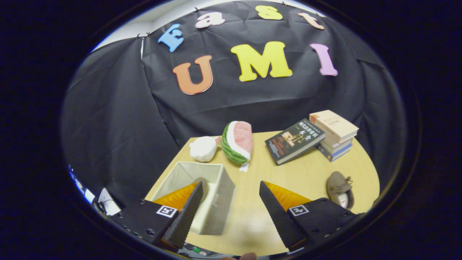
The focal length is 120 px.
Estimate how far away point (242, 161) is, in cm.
47.8
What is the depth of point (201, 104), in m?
0.826
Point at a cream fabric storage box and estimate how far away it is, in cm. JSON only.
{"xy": [214, 208], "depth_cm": 22.9}
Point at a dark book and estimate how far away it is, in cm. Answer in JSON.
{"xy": [289, 143], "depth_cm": 48.4}
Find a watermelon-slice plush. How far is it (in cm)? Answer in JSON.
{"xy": [236, 137], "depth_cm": 51.4}
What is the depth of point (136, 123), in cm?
70.0
